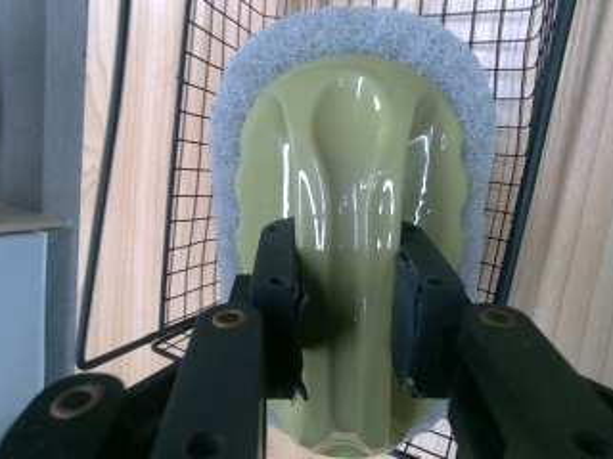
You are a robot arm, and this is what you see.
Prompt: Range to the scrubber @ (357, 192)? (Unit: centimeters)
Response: Somewhere near 8.4 centimetres.

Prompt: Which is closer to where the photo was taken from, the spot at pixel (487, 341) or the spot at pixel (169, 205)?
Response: The nearer one is the spot at pixel (487, 341).

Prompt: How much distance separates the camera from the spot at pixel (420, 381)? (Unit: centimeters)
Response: That's 8.1 centimetres.

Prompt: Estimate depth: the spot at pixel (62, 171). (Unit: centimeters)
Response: I'd say 127.5 centimetres.

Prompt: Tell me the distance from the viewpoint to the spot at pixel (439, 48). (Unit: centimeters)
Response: Approximately 9.6 centimetres.

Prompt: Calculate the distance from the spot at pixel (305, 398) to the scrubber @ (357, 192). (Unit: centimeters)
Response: My estimate is 4.6 centimetres.

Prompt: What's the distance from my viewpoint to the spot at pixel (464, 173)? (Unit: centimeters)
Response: That's 10.0 centimetres.

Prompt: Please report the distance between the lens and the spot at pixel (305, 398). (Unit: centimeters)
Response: Estimated at 9.0 centimetres.

